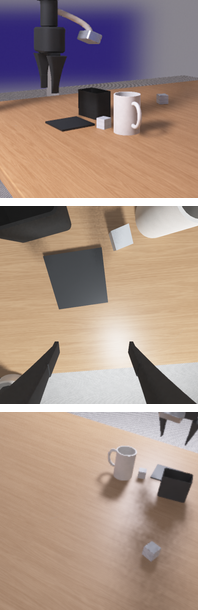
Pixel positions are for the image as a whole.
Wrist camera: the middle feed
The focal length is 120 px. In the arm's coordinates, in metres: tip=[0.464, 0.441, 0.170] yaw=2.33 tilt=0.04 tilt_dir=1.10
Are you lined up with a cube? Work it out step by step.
Cube: at (121, 237)
Spot straight below the gripper: (94, 311)
Offset right in the picture ~ 0.038 m
Offset up in the picture ~ 0.133 m
Picture right, in the arm's axes = (cos(yaw), sin(yaw)) = (cos(2.33), sin(2.33)) = (-0.688, 0.725)
Picture up, in the arm's axes = (-sin(yaw), cos(yaw)) = (-0.725, -0.688)
Move = offset right * picture right + offset up * picture up = 0.038 * (-0.688, 0.725) + 0.133 * (-0.725, -0.688) = (-0.123, -0.064) m
Goal = tip + move = (0.464, 0.441) + (-0.123, -0.064) = (0.341, 0.377) m
Distance to move = sqrt((-0.123)**2 + (-0.064)**2) = 0.139 m
Lined up (within 0.02 m)? 0.139 >= 0.02, so no
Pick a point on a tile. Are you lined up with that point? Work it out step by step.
Tile: at (77, 277)
Spot straight below the gripper: (94, 311)
Offset right in the picture ~ -0.030 m
Offset up in the picture ~ 0.070 m
Picture right, in the arm's axes = (cos(yaw), sin(yaw)) = (cos(2.33), sin(2.33)) = (-0.688, 0.725)
Picture up, in the arm's axes = (-sin(yaw), cos(yaw)) = (-0.725, -0.688)
Move = offset right * picture right + offset up * picture up = -0.030 * (-0.688, 0.725) + 0.070 * (-0.725, -0.688) = (-0.030, -0.070) m
Goal = tip + move = (0.464, 0.441) + (-0.030, -0.070) = (0.434, 0.371) m
Distance to move = sqrt((-0.030)**2 + (-0.070)**2) = 0.076 m
Lined up (within 0.02 m)? 0.076 >= 0.02, so no
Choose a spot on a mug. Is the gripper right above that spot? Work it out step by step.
Mug: at (165, 219)
Spot straight below the gripper: (94, 311)
Offset right in the picture ~ 0.074 m
Offset up in the picture ~ 0.145 m
Picture right, in the arm's axes = (cos(yaw), sin(yaw)) = (cos(2.33), sin(2.33)) = (-0.688, 0.725)
Picture up, in the arm's axes = (-sin(yaw), cos(yaw)) = (-0.725, -0.688)
Move = offset right * picture right + offset up * picture up = 0.074 * (-0.688, 0.725) + 0.145 * (-0.725, -0.688) = (-0.156, -0.046) m
Goal = tip + move = (0.464, 0.441) + (-0.156, -0.046) = (0.308, 0.395) m
Distance to move = sqrt((-0.156)**2 + (-0.046)**2) = 0.163 m
Lined up (within 0.02 m)? 0.163 >= 0.02, so no
